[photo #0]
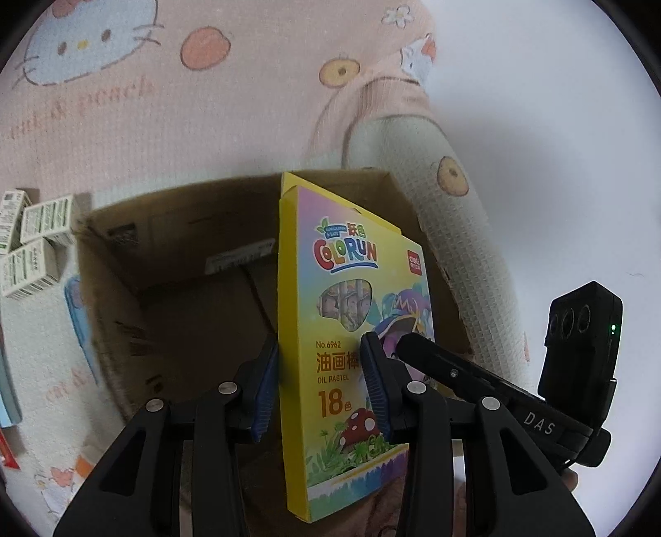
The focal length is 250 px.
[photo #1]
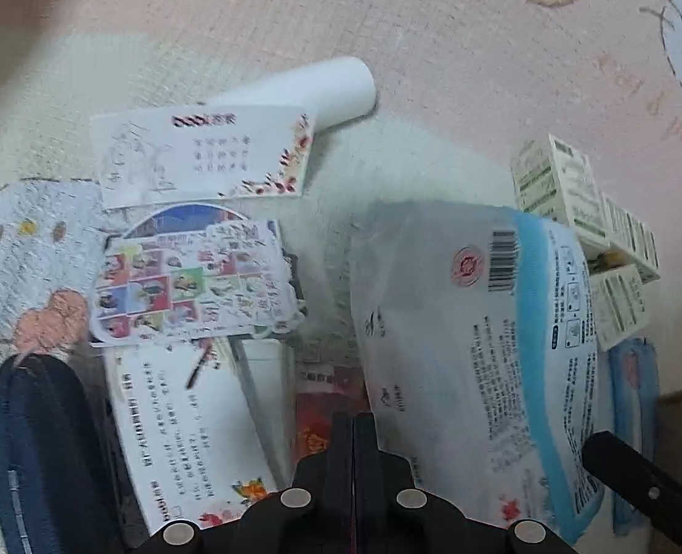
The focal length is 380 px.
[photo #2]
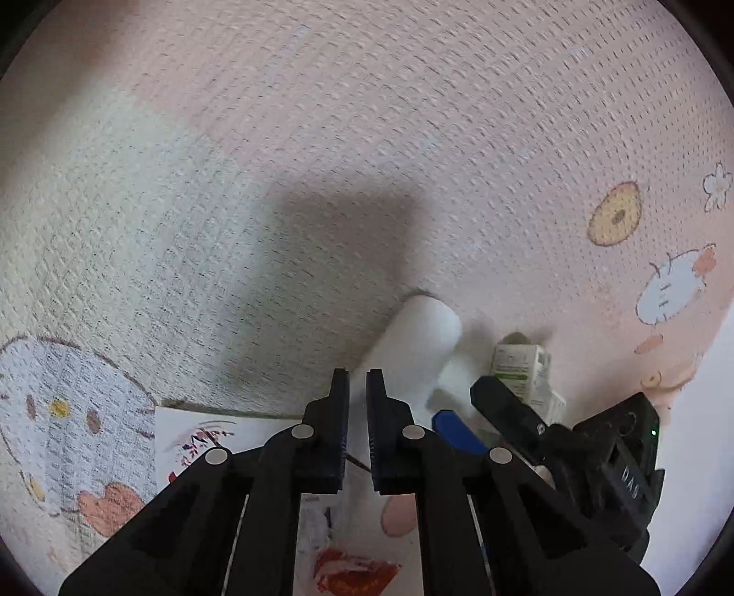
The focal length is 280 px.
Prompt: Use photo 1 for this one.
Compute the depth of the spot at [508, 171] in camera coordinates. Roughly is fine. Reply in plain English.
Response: The distance from the camera to the spot at [508, 171] is 307 mm.

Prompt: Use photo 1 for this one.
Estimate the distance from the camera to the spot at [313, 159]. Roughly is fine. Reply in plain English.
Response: Seen from the camera, the spot at [313, 159] lies at a depth of 258 mm.

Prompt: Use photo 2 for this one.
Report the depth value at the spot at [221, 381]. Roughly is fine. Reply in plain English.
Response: From where the picture was taken, the spot at [221, 381] is about 148 mm away.

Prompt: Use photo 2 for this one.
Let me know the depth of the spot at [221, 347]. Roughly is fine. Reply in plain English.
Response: The z-distance from the camera to the spot at [221, 347] is 152 mm.

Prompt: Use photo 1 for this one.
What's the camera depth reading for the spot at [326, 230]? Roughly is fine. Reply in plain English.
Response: Relative to the camera, the spot at [326, 230] sits at a depth of 240 mm.

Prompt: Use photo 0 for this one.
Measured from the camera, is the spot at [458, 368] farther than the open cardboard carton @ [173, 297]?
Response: no

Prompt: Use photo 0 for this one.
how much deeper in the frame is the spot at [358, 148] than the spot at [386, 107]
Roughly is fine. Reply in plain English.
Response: The spot at [358, 148] is more remote from the camera than the spot at [386, 107] by 44 mm.

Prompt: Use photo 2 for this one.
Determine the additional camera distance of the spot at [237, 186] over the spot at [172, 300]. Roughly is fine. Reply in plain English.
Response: The spot at [237, 186] sits deeper in the scene than the spot at [172, 300], by 29 mm.

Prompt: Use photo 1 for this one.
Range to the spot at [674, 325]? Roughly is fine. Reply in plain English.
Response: The depth of the spot at [674, 325] is 324 mm.

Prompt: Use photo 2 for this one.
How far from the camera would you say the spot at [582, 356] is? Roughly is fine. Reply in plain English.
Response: From the lens, the spot at [582, 356] is about 309 mm away.

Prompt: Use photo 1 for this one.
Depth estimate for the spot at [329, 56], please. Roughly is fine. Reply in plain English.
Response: Along the camera's viewing axis, the spot at [329, 56] is 255 mm out.

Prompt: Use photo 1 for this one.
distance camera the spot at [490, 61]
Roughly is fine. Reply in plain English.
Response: In camera coordinates, the spot at [490, 61] has a depth of 246 mm.

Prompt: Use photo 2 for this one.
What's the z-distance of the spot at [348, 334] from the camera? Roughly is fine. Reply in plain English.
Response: The scene depth at the spot at [348, 334] is 203 mm.

